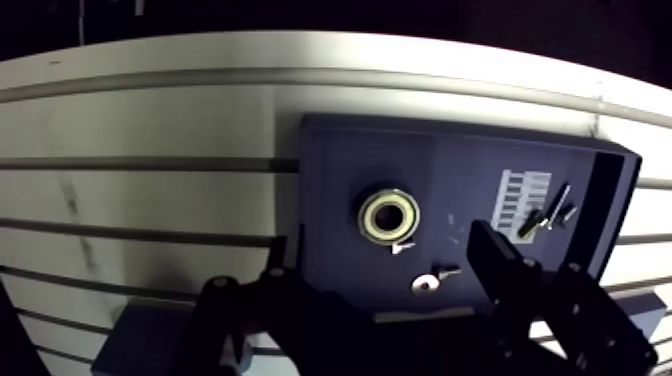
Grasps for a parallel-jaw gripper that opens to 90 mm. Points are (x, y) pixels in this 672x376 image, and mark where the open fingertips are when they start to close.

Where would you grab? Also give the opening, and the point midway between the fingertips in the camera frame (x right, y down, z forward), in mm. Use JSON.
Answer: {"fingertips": [[342, 233], [435, 203]], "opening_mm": 56, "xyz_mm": [38, 15, 215]}

